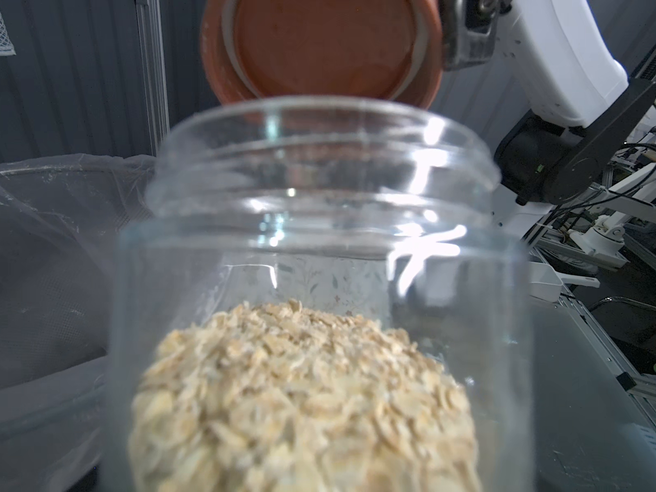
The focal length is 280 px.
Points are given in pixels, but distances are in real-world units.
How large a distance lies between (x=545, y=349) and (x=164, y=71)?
1.108 meters

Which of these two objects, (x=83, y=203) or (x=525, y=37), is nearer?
(x=525, y=37)

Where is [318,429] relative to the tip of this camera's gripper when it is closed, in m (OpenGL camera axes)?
(0.002, -0.021, -0.020)

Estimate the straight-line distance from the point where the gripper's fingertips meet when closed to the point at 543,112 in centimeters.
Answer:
33.6

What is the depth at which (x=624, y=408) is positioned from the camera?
617mm

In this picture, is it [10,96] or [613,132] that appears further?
[10,96]

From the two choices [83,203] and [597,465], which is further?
[597,465]

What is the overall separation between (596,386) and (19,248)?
1014 millimetres

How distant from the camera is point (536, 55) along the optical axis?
0.229 metres

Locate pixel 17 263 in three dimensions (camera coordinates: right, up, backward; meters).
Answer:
(-0.318, -0.017, -0.260)

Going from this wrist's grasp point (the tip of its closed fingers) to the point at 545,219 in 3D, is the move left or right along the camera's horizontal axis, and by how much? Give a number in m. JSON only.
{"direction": "right", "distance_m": 0.270}

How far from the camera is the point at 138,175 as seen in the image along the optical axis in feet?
0.965

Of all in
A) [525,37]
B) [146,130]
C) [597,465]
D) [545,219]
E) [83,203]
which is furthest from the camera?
[146,130]

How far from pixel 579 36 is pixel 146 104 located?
80.1 cm

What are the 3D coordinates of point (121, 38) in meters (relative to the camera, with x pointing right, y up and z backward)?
(-0.432, 0.406, -0.546)

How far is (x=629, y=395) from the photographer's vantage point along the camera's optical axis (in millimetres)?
651

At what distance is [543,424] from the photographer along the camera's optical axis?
53.4cm

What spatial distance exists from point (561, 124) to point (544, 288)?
0.701 metres

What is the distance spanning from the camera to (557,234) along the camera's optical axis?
1194mm

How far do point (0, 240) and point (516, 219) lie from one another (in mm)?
559

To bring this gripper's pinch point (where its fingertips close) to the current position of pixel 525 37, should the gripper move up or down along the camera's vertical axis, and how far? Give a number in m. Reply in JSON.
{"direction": "up", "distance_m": 0.198}

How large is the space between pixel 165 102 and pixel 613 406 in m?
1.196

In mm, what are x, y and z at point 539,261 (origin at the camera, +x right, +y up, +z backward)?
(673, -48, -934)

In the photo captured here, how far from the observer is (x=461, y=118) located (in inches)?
25.28

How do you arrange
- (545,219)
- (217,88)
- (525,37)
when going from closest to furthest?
(217,88) < (525,37) < (545,219)

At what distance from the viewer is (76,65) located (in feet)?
1.543

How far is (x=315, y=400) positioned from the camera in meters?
0.084
